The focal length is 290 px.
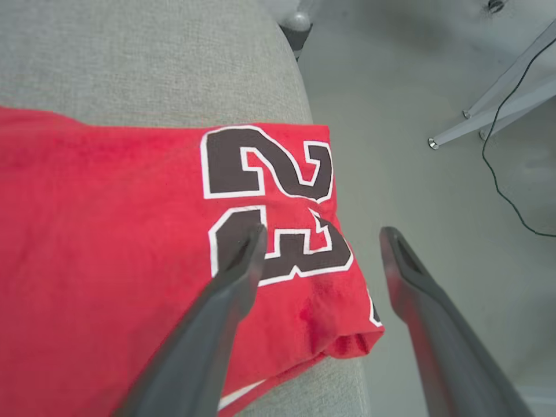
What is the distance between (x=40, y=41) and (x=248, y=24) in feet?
0.554

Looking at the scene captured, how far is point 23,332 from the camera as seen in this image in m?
0.125

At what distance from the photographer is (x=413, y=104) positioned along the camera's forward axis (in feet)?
3.210

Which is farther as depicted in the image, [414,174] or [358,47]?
[358,47]

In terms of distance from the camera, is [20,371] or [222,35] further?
[222,35]

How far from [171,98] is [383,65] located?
1032mm

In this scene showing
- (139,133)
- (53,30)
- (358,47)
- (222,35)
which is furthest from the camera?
(358,47)

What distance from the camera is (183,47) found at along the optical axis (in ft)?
0.760

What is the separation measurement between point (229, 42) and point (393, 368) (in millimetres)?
721

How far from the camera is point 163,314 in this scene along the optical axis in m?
0.141

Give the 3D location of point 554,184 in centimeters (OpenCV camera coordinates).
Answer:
(116.0, -10.2, 104.4)

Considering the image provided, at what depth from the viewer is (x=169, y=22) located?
0.775 feet

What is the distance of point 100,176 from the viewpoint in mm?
156

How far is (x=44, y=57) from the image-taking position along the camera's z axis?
7.36 inches

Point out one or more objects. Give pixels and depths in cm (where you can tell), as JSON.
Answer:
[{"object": "floor", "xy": [405, 87], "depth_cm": 100.2}, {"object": "cable", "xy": [494, 175]}]

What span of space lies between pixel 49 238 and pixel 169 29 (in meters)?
0.184

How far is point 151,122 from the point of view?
0.198m

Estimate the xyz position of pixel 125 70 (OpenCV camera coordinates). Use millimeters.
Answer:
(-105, -95, 205)
